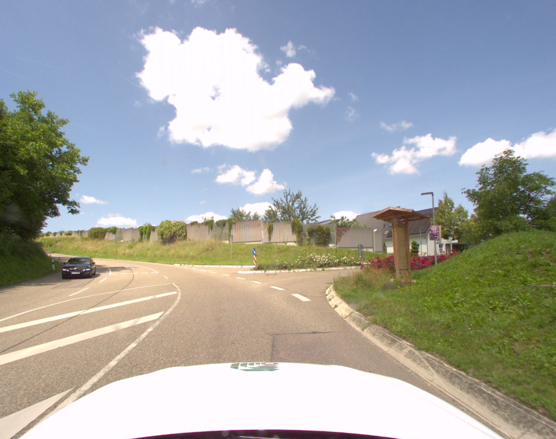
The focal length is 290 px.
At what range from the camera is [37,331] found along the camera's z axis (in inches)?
216

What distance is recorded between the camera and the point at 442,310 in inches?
223

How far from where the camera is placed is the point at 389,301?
689cm

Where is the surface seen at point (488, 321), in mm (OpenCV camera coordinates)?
(3288, 1602, 4840)

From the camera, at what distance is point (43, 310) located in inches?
311

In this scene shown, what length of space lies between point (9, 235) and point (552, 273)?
27265mm

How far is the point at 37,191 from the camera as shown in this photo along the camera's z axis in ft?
80.5

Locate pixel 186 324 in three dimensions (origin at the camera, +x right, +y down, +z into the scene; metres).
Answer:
(-2.00, 2.25, 6.03)

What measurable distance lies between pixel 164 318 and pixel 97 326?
4.61 feet

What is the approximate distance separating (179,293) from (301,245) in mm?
28068

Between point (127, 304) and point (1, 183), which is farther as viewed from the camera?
point (1, 183)

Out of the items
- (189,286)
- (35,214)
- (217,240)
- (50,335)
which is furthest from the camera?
(217,240)

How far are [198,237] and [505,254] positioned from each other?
147 feet

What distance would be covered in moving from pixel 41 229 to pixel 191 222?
2455cm

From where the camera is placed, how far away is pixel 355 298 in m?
7.40

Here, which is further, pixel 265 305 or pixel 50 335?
pixel 265 305

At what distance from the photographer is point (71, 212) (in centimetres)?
2574

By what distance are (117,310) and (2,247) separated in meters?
17.4

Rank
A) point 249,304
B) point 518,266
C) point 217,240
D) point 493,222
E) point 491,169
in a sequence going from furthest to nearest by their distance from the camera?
point 217,240 > point 491,169 > point 493,222 > point 249,304 > point 518,266

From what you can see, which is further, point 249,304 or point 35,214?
point 35,214

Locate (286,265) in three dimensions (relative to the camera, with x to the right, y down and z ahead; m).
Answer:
(0.47, 3.48, 21.97)

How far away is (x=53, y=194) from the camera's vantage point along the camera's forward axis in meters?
24.7

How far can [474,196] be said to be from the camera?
21339mm
